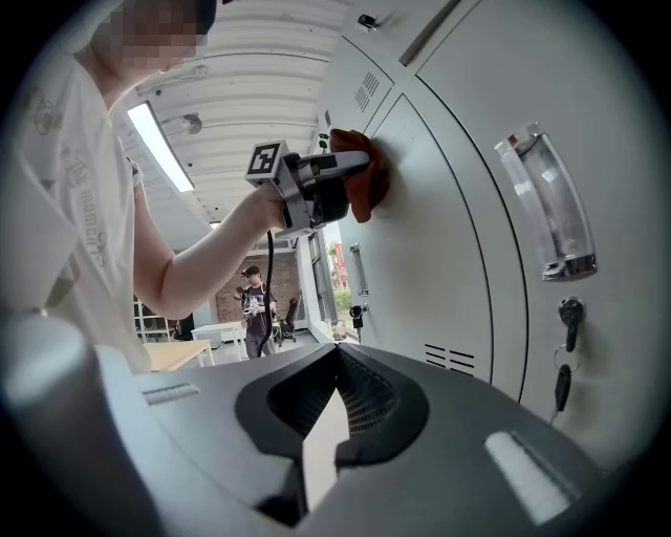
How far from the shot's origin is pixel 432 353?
0.160 m

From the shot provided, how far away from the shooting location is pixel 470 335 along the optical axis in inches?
4.59

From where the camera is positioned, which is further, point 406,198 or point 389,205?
point 389,205

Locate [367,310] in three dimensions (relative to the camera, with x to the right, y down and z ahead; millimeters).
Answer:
(60, 89, 301)

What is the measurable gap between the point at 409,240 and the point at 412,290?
0.062 m

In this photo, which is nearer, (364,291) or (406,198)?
(406,198)

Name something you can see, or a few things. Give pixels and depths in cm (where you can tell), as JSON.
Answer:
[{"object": "door", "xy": [441, 231], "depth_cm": 14.0}, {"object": "cloth", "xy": [363, 173], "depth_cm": 20.4}, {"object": "person", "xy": [256, 309]}, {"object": "clear handle", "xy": [548, 205]}]

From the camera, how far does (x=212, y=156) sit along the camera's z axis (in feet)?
4.624

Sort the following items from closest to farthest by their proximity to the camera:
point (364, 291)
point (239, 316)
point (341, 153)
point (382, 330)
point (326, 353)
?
point (326, 353) < point (341, 153) < point (382, 330) < point (364, 291) < point (239, 316)

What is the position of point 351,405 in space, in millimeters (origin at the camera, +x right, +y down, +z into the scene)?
(10, 91, 83)

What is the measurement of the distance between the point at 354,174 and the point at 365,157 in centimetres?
2.9

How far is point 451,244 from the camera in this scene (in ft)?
0.434

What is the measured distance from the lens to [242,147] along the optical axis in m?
1.441

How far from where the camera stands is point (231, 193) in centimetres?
213.3

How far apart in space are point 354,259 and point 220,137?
82.89 inches

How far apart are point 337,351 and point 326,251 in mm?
2761

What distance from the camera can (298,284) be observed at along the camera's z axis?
3588mm

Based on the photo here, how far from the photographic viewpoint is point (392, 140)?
0.577ft
